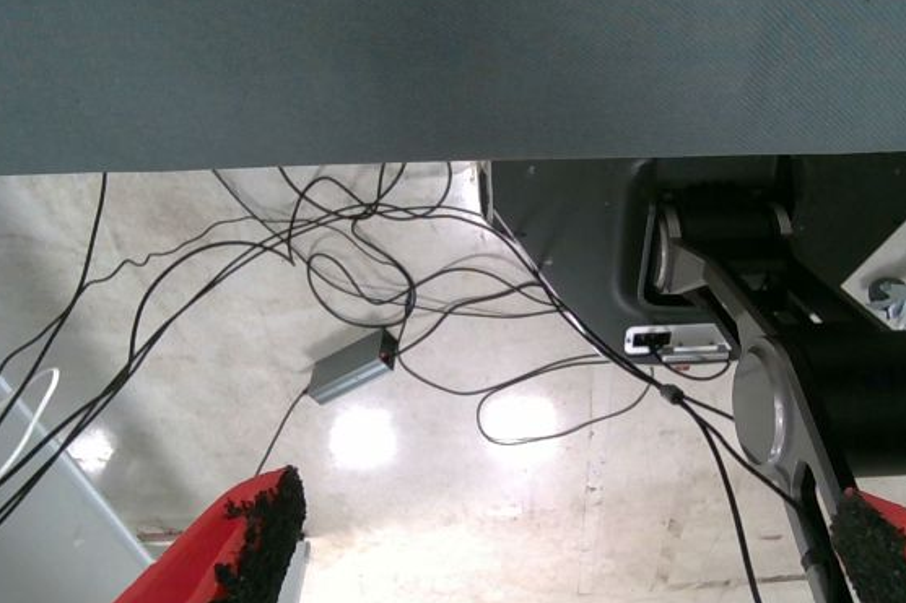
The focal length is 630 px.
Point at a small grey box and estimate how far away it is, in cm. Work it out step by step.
Location: (352, 369)
Endpoints: (306, 390), (397, 342)
Apparent size = √((397 − 306)² + (390 − 342)²) = 103 px
Actual size ≈ 22.9 cm
Depth = focal length × actual size ÷ apparent size = 630 × 22.9 ÷ 103 = 140.1 cm
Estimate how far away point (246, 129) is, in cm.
17.8
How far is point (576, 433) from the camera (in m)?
1.649
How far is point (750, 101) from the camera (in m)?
0.180
